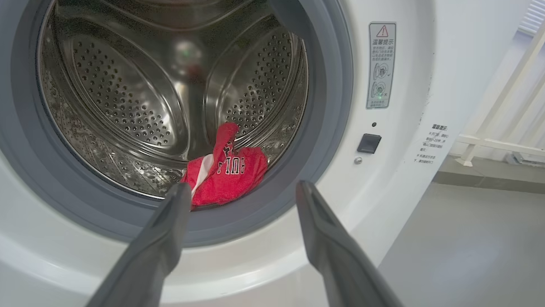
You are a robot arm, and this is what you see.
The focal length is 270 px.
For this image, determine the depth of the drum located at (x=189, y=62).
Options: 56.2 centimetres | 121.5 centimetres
56.2 centimetres

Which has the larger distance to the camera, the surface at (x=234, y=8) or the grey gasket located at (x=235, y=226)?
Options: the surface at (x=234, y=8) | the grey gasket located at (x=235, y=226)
the surface at (x=234, y=8)

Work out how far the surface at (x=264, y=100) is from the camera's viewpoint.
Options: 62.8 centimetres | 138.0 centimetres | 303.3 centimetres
62.8 centimetres

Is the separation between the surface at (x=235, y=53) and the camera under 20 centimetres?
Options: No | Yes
No

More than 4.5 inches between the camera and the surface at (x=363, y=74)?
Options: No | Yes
Yes

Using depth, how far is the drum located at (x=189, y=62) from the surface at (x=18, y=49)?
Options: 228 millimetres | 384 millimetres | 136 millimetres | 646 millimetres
384 millimetres

